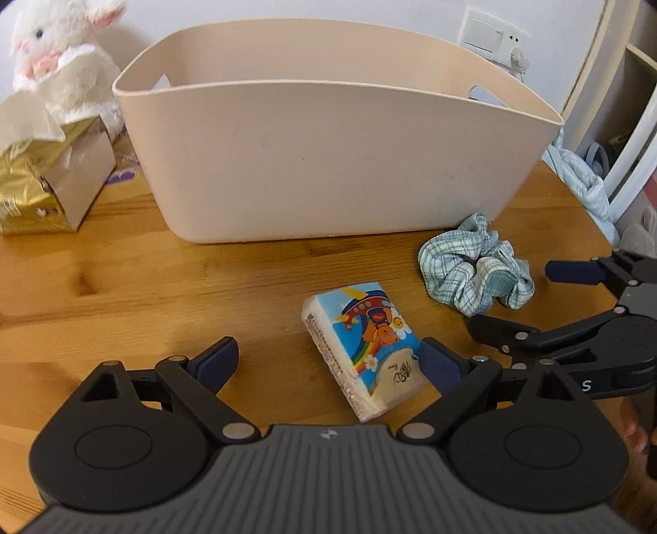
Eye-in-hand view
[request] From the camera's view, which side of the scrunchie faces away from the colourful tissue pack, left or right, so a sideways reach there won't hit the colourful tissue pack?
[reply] Right.
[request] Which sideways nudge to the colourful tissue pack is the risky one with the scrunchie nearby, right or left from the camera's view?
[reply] Right.
